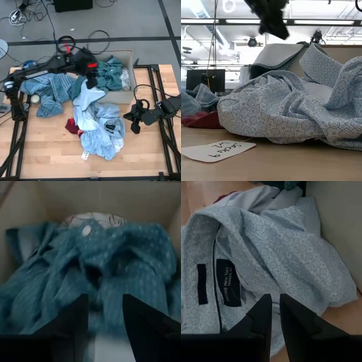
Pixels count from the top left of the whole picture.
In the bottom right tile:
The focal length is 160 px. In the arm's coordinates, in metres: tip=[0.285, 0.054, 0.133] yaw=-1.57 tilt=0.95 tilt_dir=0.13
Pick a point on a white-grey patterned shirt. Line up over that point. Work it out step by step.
White-grey patterned shirt: at (248, 251)
Going straight down, the gripper lands at: (285, 340)
Gap right in the image: about -0.026 m
Gap up in the image: about 0.063 m
Image right, in the arm's axes = (cos(yaw), sin(yaw)) = (cos(-1.57), sin(-1.57)) = (0.001, -1.000)
Image up, in the arm's axes = (-sin(yaw), cos(yaw)) = (1.000, 0.001)
Move = gap right * image right + gap up * image up = -0.026 * (0.001, -1.000) + 0.063 * (1.000, 0.001) = (0.063, 0.026) m
Goal = tip + move = (0.285, 0.054) + (0.063, 0.026) = (0.348, 0.080) m
Distance to move = sqrt(0.063^2 + 0.026^2) = 0.068 m
Lined up to begin with (within 0.02 m)? 0.068 >= 0.02, so no
